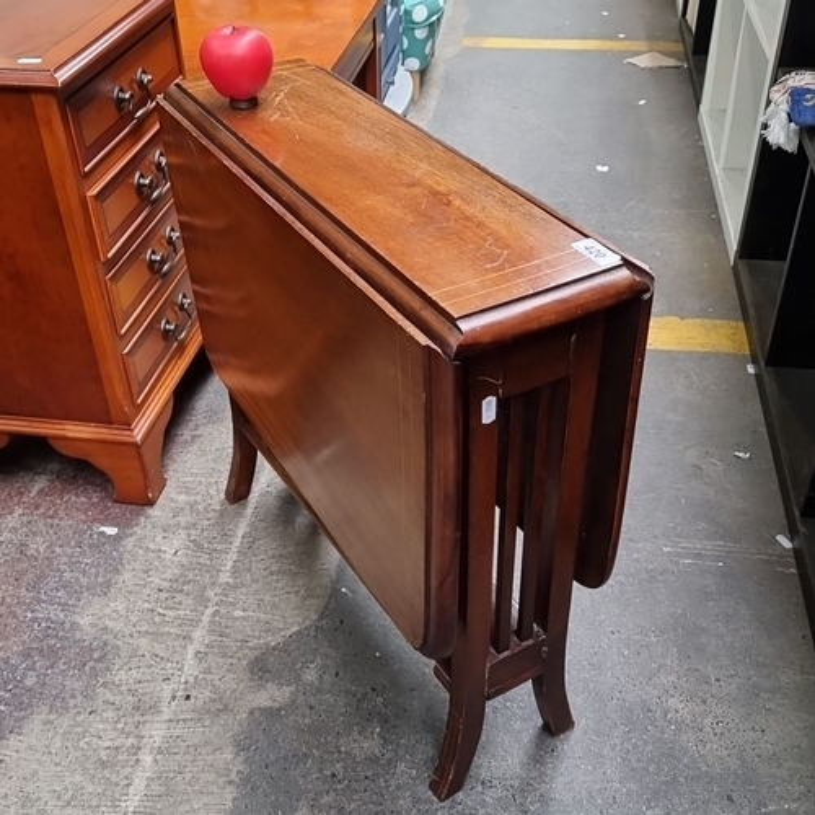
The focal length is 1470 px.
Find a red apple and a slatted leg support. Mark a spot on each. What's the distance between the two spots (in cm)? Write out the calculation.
Red apple: pixel (237, 62), depth ≈ 170.1 cm
Slatted leg support: pixel (548, 527), depth ≈ 161.1 cm
Offset in the image plane ≈ 63.5 cm
Depth offset = 170.1 - 161.1 = 9.0 cm
Distance = √(offset in the image plane² + depth offset²) = √(63.5² + 9.0²) = 64.1 cm
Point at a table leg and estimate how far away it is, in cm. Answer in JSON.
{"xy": [473, 607], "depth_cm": 159.8}
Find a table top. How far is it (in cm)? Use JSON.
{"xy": [416, 202], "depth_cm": 154.1}
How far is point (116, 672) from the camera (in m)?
1.945
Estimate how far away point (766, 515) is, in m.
2.176
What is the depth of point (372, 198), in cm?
155.4
